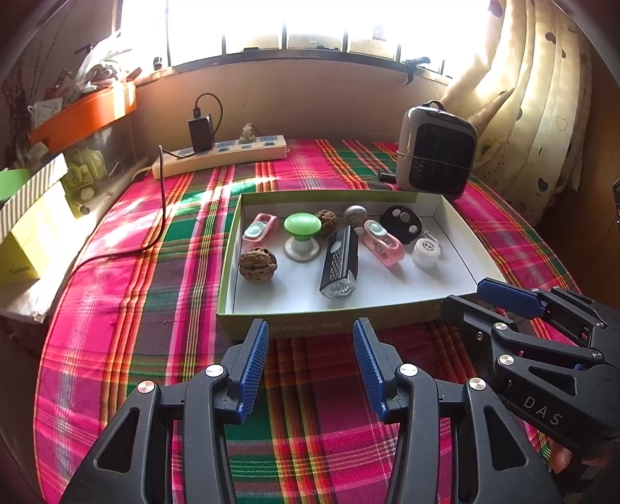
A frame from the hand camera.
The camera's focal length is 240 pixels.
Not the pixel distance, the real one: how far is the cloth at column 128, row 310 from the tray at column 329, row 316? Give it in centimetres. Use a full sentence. The real-world distance between the cloth at column 128, row 310 and the tray at column 329, row 316 is approximately 18.3 cm.
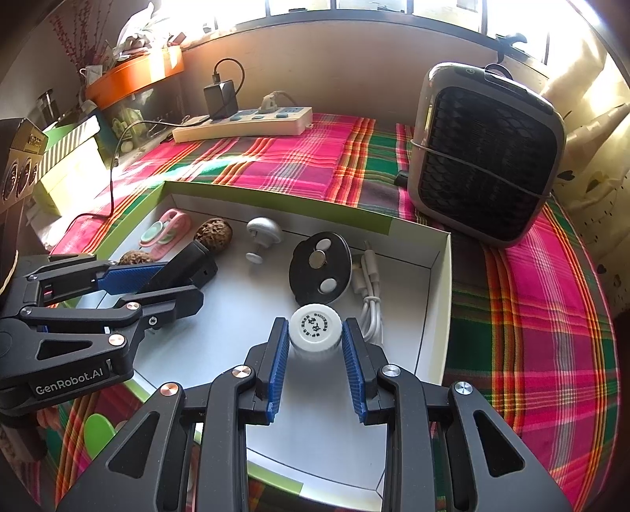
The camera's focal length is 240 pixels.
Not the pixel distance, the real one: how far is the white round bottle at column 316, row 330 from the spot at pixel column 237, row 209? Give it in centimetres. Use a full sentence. The real-world distance between the white round bottle at column 316, row 330 and the spot at pixel column 237, row 209 is approximately 11.9 cm.
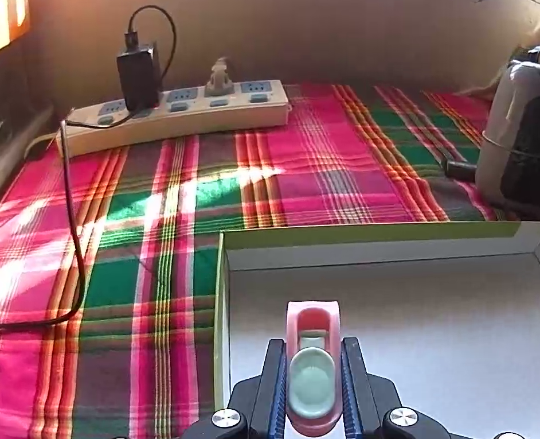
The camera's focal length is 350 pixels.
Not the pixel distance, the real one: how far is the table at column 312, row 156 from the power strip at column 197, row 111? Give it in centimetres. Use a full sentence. The real-world distance between the table at column 312, row 156 and the power strip at column 197, row 111 is approximately 12.7 cm.
